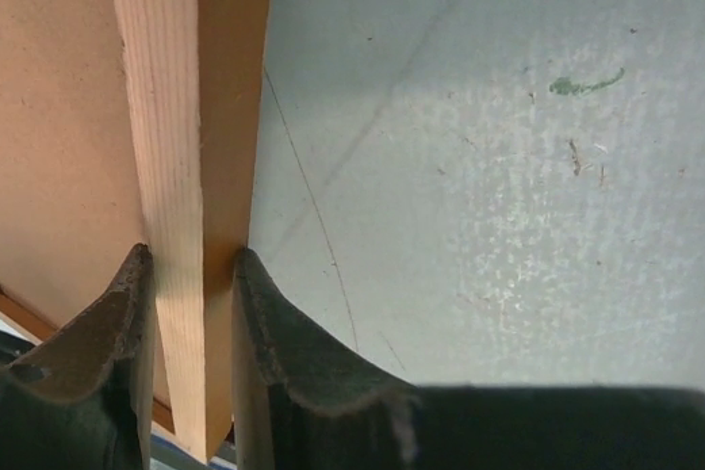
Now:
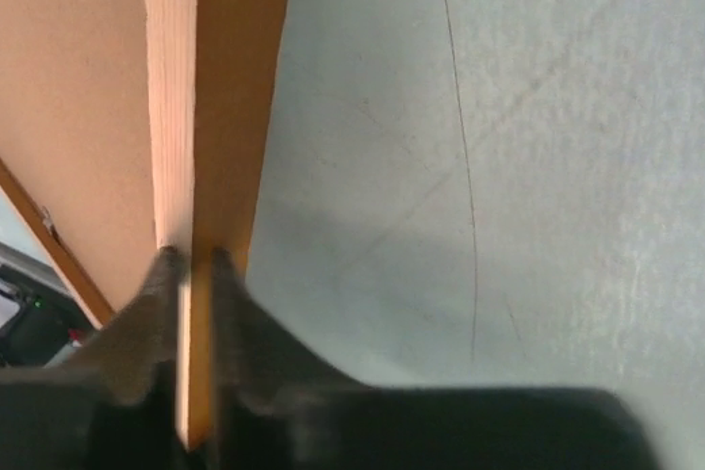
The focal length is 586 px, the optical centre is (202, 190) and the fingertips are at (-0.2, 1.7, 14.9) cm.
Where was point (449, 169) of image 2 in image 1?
[300, 214]
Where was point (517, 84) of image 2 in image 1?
[348, 129]
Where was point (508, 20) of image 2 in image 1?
[324, 62]
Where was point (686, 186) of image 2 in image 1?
[533, 227]
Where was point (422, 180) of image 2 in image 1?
[278, 226]
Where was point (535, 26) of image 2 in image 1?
[352, 68]
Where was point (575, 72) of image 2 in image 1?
[403, 115]
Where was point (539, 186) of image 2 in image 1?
[391, 229]
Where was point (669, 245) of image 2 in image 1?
[527, 283]
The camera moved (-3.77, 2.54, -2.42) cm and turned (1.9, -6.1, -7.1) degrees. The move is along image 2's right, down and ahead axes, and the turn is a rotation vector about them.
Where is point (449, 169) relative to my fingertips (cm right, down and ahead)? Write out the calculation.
In image 1: (300, 214)
Lens distortion: small
With the camera's turn undone = (300, 214) rotated by (-1.9, 6.1, 7.1) degrees = (361, 250)
Shift in x = 361 - 449 = -88 px
Pixels from centre = 361 - 202 = 159 px
Depth = (focal length * move right - pixels from centre * move ahead) / shift = (586 * (-3.77) - 159 * (-2.42)) / (-88) = (-2209.22 - (-384.78)) / (-88) = -1824.44 / (-88) = 20.7 cm
Right of the camera = (x - centre x) * depth / focal length = (449 - 202) * 20.7 / 586 = 8.7 cm
Down from the camera = (y - centre y) * depth / focal length = (169 - 190) * 20.7 / 586 = -0.7 cm
From the fingertips = (right, down, depth) - fingertips = (8.7, -0.7, 20.7) - (-0.2, 1.7, 14.9) = (8.9, -2.4, 5.8) cm
Between the fingers? no
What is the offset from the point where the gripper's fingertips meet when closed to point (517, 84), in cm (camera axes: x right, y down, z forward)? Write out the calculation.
In image 1: (348, 129)
Lens distortion: small
With the camera's turn undone = (348, 129) rotated by (-1.9, 6.1, 7.1) degrees = (421, 170)
Shift in x = 421 - 517 = -96 px
Pixels from centre = 421 - 202 = 219 px
Depth = (focal length * move right - pixels from centre * move ahead) / shift = (586 * (-3.77) - 219 * (-2.42)) / (-96) = (-2209.22 - (-529.98)) / (-96) = -1679.24 / (-96) = 17.5 cm
Right of the camera = (x - centre x) * depth / focal length = (517 - 202) * 17.5 / 586 = 9.4 cm
Down from the camera = (y - centre y) * depth / focal length = (84 - 190) * 17.5 / 586 = -3.2 cm
From the fingertips = (right, down, depth) - fingertips = (9.4, -3.2, 17.5) - (-0.2, 1.7, 14.9) = (9.6, -4.9, 2.6) cm
Between the fingers? no
